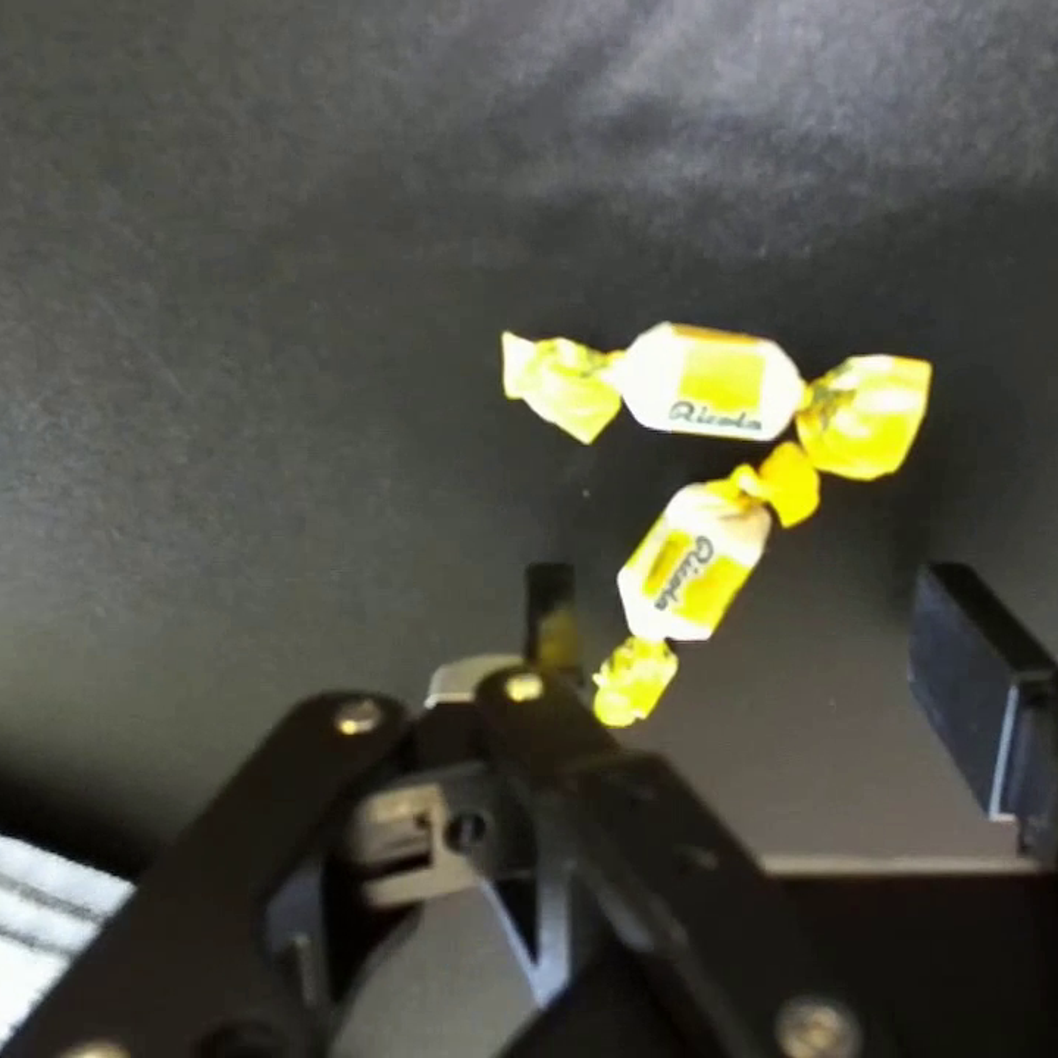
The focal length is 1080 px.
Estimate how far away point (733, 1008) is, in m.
0.071
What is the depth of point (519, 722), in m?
0.117
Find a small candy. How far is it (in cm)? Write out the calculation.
Position in the image: (688, 567)
Edge pixels: (597, 683), (793, 443)
Apparent size = √((793 - 597)² + (683 - 443)²) = 310 px
Real size ≈ 5.0 cm
Depth = focal length · real size / apparent size = 1080 · 5.0 / 310 = 17.4 cm
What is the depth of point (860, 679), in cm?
18.6
